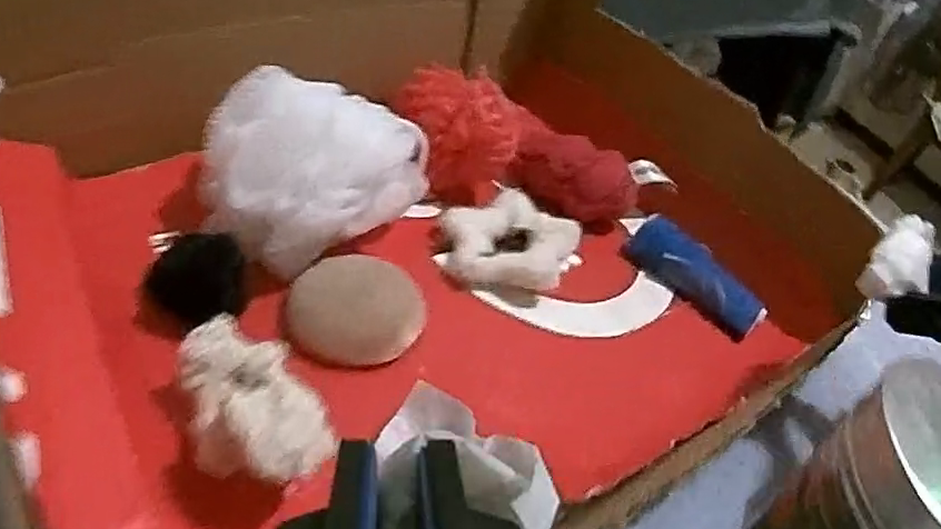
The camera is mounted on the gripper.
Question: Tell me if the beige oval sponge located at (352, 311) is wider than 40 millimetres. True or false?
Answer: True.

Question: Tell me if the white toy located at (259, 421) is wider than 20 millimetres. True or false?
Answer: True.

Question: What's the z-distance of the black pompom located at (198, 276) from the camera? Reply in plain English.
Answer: Its depth is about 243 millimetres.

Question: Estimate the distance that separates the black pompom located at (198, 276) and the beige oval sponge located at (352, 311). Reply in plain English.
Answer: That's roughly 60 millimetres.

